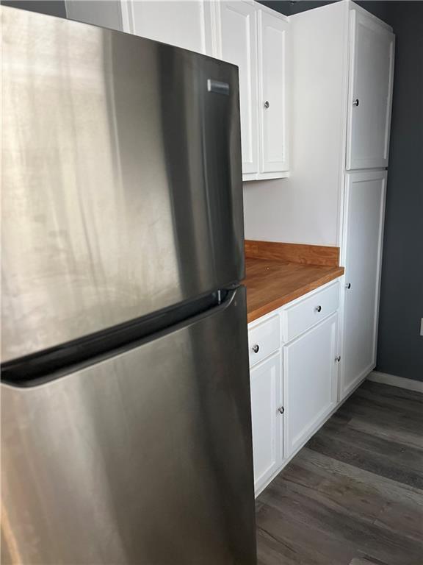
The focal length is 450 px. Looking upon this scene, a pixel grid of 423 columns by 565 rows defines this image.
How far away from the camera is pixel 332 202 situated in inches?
89.7

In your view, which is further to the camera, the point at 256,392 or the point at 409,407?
the point at 409,407

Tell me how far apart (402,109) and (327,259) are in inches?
39.6

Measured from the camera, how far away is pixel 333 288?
226cm

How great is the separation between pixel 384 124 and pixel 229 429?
2.09m

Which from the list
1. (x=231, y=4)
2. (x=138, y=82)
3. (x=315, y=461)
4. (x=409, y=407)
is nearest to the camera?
(x=138, y=82)

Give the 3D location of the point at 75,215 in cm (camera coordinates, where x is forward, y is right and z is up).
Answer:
(70, -21, 10)

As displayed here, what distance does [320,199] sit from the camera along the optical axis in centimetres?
232

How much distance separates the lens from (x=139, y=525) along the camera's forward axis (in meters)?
0.89

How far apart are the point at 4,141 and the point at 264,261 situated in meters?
2.01

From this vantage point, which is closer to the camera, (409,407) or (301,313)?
(301,313)

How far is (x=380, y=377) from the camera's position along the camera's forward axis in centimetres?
292

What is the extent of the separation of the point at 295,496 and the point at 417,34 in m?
2.43

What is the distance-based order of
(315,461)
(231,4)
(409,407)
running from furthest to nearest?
(409,407)
(315,461)
(231,4)

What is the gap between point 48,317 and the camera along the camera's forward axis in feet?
2.23

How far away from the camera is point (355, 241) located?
2.43 metres

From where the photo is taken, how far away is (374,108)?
2.37 m

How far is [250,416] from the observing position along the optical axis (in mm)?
1224

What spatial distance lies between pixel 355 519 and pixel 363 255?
1.36 metres

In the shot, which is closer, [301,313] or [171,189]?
[171,189]

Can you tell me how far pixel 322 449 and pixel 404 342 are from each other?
0.98m

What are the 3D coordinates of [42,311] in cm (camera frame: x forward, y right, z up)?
(67, -25, -4)

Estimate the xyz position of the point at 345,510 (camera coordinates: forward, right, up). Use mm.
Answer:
(1860, 559, -951)
